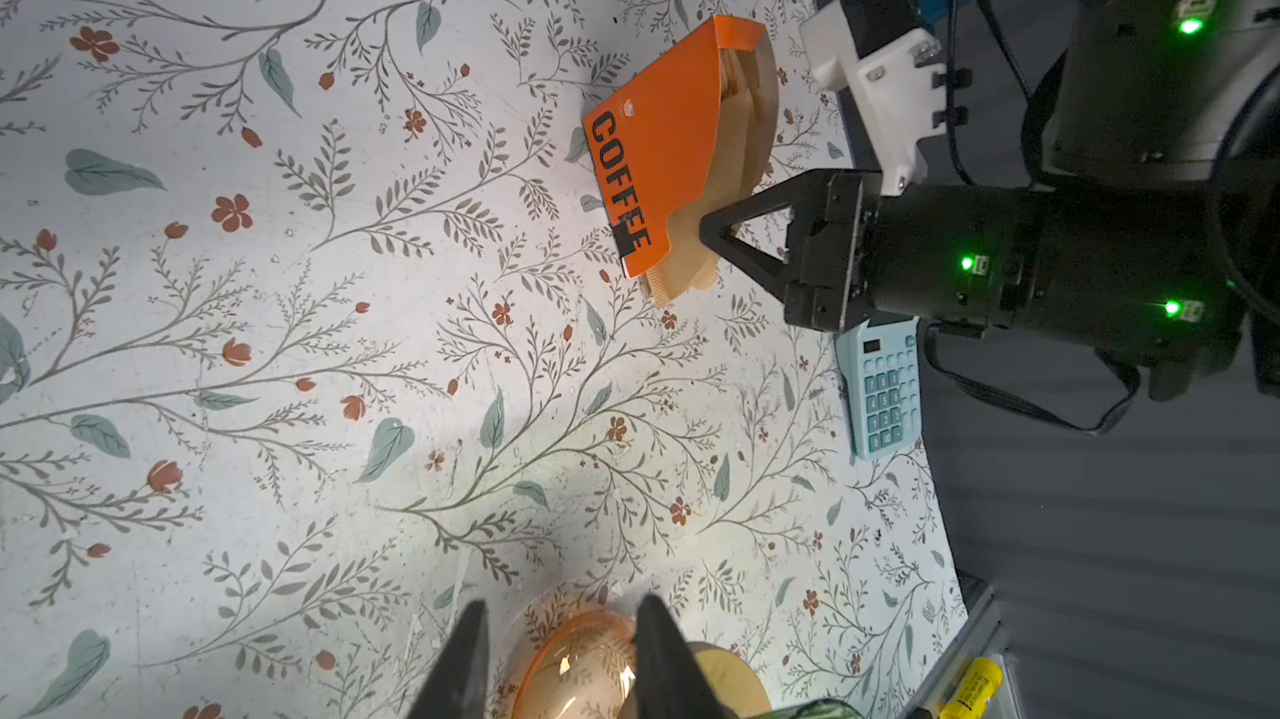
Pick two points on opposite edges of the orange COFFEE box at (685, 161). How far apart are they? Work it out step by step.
Actual size: about 11.4 cm
Edges: (598, 184), (774, 139)
Size in the image = sqrt((774 - 598)^2 + (184 - 139)^2) = 182 px
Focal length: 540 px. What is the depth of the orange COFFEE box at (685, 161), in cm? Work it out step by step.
Distance = focal length * actual size / size in the image = 540 * 11.4 / 182 = 33.8 cm
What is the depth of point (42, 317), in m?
0.207
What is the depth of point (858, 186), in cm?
22.3
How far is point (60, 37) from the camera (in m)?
0.223
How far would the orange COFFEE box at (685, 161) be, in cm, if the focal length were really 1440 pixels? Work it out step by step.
Distance = focal length * actual size / size in the image = 1440 * 11.4 / 182 = 90.2 cm
